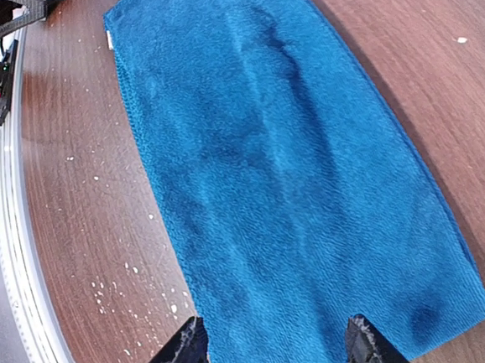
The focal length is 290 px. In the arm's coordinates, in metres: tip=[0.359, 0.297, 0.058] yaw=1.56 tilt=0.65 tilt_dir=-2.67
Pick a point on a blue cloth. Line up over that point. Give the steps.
Blue cloth: pixel (307, 217)
Where the gripper would land: (299, 306)
Gap right in the image ≈ 0.004 m
Gap up in the image ≈ 0.042 m
Image right, in the arm's axes = (cos(yaw), sin(yaw)) = (cos(1.56), sin(1.56)) = (0.011, 1.000)
Image up, in the arm's axes = (-sin(yaw), cos(yaw)) = (-1.000, 0.011)
Move = gap right * image right + gap up * image up = 0.004 * (0.011, 1.000) + 0.042 * (-1.000, 0.011) = (-0.042, 0.004) m
New position = tip + move = (0.359, 0.297) + (-0.042, 0.004) = (0.317, 0.301) m
Length of the move = sqrt((-0.042)^2 + 0.004^2) = 0.042 m
Lined up to begin with (within 0.02 m)? 0.042 >= 0.02, so no
